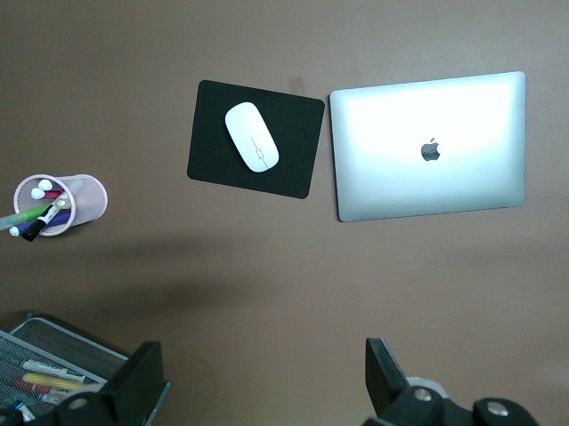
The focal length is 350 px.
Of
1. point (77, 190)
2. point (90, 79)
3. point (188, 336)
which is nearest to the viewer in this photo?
point (77, 190)

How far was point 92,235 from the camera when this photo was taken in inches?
23.58

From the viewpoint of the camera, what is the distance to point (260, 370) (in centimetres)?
62.1

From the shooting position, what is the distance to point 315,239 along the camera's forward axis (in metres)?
0.58

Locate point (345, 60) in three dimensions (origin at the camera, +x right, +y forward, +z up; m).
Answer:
(0.095, 0.540, 0.240)

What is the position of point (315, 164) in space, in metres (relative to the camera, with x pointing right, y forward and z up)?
(0.051, 0.565, 0.080)

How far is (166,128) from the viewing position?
56.7cm

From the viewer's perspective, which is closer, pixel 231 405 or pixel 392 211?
pixel 392 211

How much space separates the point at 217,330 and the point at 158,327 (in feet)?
0.35

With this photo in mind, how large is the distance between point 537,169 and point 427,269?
237 millimetres

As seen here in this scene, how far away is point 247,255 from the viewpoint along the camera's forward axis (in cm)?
59.2

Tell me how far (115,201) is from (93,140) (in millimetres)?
106

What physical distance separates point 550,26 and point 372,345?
626 millimetres

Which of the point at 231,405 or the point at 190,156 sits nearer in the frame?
the point at 190,156

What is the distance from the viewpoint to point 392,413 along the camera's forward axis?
0.09 metres

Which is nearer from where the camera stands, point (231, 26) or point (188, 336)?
point (231, 26)

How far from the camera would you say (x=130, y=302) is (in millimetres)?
614

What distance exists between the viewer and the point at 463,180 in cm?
55.1

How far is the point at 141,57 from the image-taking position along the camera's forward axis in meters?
0.55

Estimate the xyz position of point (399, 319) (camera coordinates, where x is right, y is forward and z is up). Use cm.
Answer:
(20.1, 59.6, -18.7)

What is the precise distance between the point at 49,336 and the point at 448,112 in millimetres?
765

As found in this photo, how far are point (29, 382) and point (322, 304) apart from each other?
20.25 inches

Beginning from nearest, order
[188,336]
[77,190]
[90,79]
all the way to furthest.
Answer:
[77,190]
[90,79]
[188,336]
